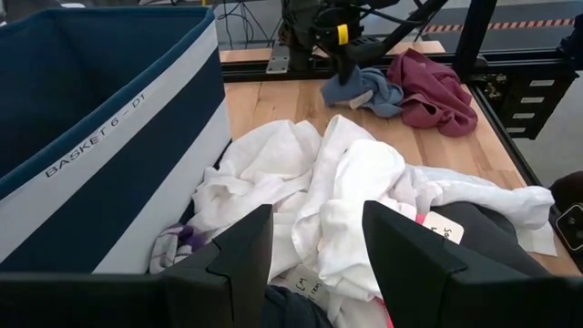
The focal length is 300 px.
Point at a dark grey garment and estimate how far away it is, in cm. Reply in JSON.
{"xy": [488, 238], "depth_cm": 29.9}
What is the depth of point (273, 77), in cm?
71.6
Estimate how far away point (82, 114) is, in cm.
43.7
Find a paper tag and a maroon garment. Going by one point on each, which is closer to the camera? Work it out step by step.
Paper tag: at (438, 223), depth ≈ 28.2 cm
Maroon garment: at (435, 99), depth ≈ 55.2 cm
Depths: 28.2 < 55.2
Closer to the camera: paper tag
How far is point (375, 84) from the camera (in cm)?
55.4
